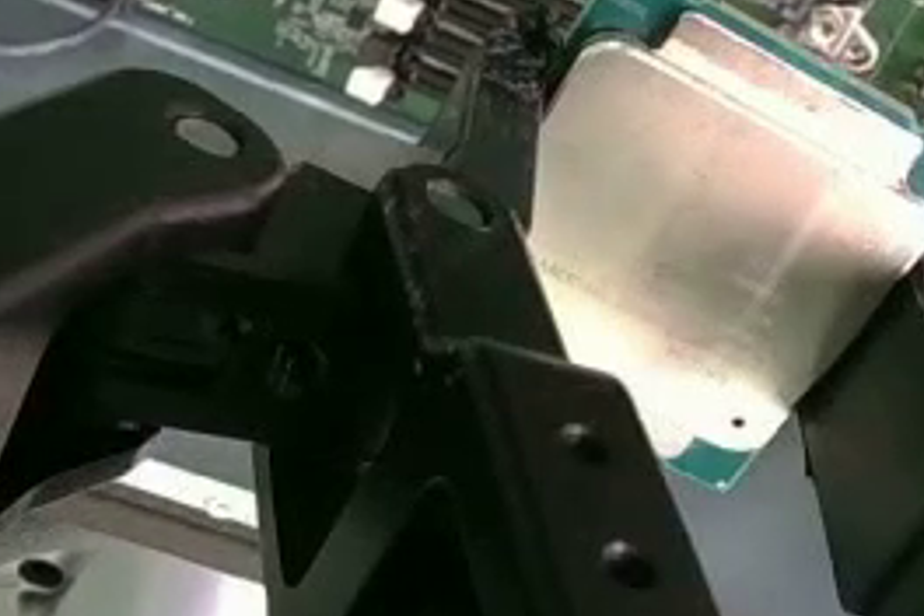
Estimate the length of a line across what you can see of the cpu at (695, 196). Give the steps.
Real size: about 4.1 cm
Endpoints: (565, 79), (852, 336)
Apparent size = sqrt((852 - 565)^2 + (336 - 79)^2) = 385 px
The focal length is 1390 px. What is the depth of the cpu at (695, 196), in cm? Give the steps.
Distance from the camera = focal length * real size / apparent size = 1390 * 4.1 / 385 = 14.8 cm
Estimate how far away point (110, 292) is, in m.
0.095
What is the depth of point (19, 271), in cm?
8.4
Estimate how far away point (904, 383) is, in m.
0.138
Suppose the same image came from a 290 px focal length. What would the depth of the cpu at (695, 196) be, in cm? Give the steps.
Distance from the camera = focal length * real size / apparent size = 290 * 4.1 / 385 = 3.1 cm
